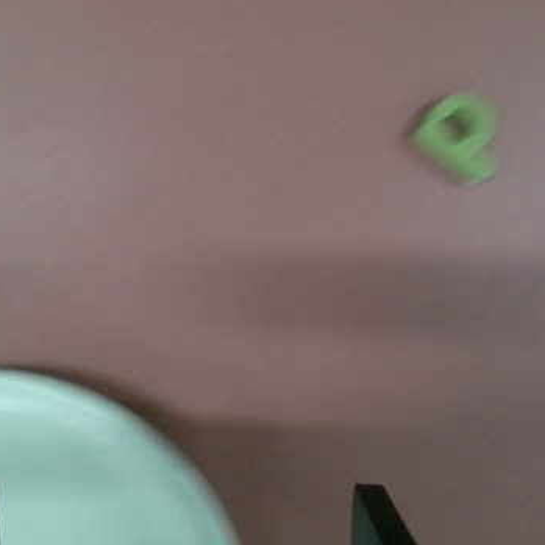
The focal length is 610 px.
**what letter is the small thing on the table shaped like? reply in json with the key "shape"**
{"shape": "letter p"}

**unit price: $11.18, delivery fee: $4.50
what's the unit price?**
the unit price is $11.18.

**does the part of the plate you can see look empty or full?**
it looks empty

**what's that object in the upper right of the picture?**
it's a small green toy letter.

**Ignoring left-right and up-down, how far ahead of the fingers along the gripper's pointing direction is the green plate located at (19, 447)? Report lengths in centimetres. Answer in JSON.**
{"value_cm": 8.0}

